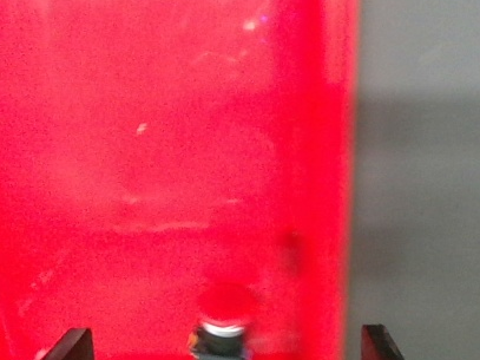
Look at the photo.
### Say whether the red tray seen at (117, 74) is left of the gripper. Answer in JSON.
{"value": true}

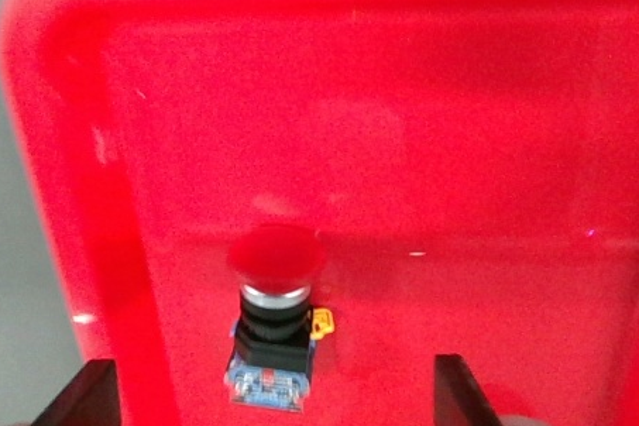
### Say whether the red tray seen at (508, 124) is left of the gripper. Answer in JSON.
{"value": false}

